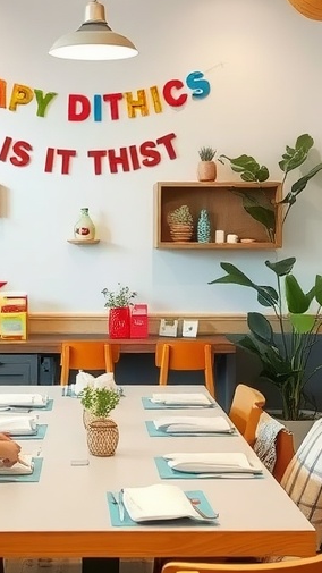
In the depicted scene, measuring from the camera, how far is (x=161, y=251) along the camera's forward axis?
19.3 ft

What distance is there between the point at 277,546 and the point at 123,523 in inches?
13.0

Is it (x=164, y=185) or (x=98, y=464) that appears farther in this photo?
(x=164, y=185)

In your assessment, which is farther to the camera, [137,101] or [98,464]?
[137,101]

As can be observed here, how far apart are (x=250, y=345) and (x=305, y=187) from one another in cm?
111

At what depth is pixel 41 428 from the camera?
317 centimetres

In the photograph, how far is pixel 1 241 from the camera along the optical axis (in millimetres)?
5843

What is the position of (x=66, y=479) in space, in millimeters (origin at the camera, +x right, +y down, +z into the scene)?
(-241, 490, 2531)

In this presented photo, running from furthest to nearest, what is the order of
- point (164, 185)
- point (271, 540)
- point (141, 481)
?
point (164, 185)
point (141, 481)
point (271, 540)

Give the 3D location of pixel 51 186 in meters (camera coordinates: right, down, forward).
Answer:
(-0.64, -0.58, 5.85)

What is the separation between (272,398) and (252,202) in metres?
1.20

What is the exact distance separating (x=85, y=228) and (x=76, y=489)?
3427 mm

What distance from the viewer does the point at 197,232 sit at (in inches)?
229

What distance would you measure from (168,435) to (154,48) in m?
3.24

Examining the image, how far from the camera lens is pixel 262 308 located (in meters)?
5.94

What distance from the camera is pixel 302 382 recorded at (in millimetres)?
5345

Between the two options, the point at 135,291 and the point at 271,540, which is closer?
the point at 271,540

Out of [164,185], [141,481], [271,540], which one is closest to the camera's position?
[271,540]

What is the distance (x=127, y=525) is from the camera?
2131mm

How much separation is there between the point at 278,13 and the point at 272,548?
4.34 metres

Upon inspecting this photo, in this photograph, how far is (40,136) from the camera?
19.1ft

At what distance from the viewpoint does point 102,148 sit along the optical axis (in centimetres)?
585

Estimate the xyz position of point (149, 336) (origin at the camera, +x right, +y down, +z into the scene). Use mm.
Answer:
(-68, 283, 5676)
